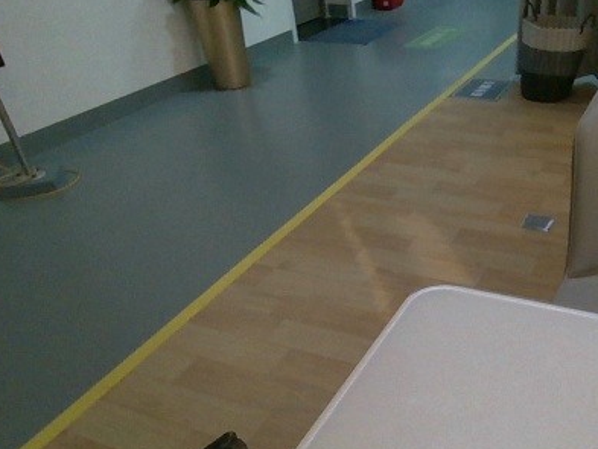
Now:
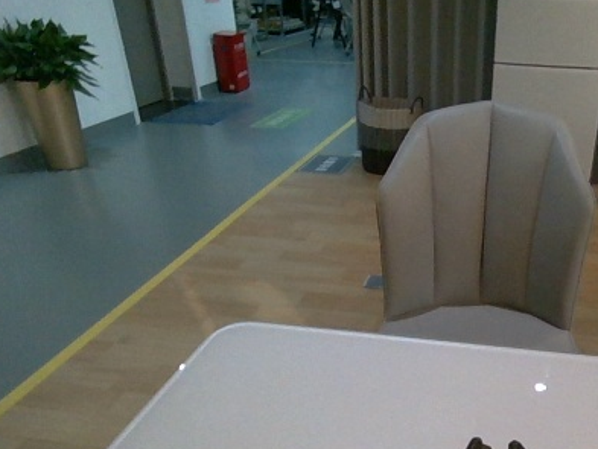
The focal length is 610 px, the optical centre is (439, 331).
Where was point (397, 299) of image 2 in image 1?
[582, 253]
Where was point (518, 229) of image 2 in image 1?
out of view
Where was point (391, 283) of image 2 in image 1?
[578, 236]
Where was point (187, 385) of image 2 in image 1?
[388, 358]
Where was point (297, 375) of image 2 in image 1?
[513, 358]
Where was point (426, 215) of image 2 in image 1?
out of view
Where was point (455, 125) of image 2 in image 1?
out of view
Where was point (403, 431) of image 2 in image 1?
out of view
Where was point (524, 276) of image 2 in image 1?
out of view
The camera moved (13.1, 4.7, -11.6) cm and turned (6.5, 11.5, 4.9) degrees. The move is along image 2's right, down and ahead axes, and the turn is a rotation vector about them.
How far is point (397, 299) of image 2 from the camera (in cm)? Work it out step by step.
In image 1: (582, 253)
Lens distortion: small
Without the rotation = (582, 253) rotated by (-6.5, -11.5, -4.9) degrees = (452, 317)
Shift in x = 452 − 397 = 55 px
Pixels from centre = 452 − 439 = 13 px
Depth = (focal length × move right − pixels from centre × move ahead) / shift = (610 × 13.1 − 13 × (-11.6)) / 55 = (7991 − (-150.8)) / 55 = 8141.8 / 55 = 148.0 cm
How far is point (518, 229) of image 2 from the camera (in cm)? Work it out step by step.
In image 1: out of view, so can't triangulate
Depth ≈ 143.6 cm
